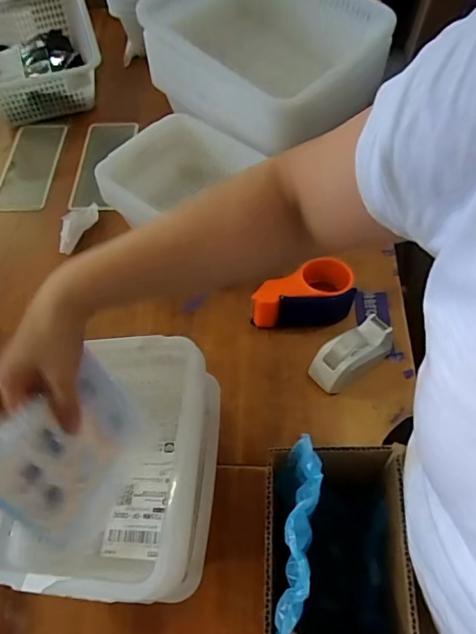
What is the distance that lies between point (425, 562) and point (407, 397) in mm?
357

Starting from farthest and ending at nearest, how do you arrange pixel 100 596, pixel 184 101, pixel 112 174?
1. pixel 184 101
2. pixel 112 174
3. pixel 100 596

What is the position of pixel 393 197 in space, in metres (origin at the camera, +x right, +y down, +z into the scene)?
(0.091, -0.069, 0.294)

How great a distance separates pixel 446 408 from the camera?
0.774ft

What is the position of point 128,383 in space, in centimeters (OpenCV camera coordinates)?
(-14.0, 8.6, 56.3)

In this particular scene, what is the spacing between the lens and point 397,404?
0.623 metres

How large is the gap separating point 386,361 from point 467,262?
432 mm

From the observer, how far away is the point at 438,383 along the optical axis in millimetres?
250

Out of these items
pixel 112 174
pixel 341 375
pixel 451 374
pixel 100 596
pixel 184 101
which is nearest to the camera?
pixel 451 374

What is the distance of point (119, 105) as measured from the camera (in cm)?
108.1

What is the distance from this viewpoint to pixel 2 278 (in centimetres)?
73.1

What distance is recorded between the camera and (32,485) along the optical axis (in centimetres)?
33.7

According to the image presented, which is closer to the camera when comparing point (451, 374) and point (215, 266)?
point (451, 374)

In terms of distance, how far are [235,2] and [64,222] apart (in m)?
0.483

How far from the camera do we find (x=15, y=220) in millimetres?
840

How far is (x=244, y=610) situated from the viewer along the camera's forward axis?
0.478 metres

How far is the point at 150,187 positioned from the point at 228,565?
60.3 cm

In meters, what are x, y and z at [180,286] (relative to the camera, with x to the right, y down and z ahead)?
(-0.051, -0.024, 0.398)

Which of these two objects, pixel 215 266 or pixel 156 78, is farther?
pixel 156 78

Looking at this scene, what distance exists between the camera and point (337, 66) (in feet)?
2.496

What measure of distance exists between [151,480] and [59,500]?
0.141 metres

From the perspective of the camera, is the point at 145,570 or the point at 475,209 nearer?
the point at 475,209

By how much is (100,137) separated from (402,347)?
682 millimetres
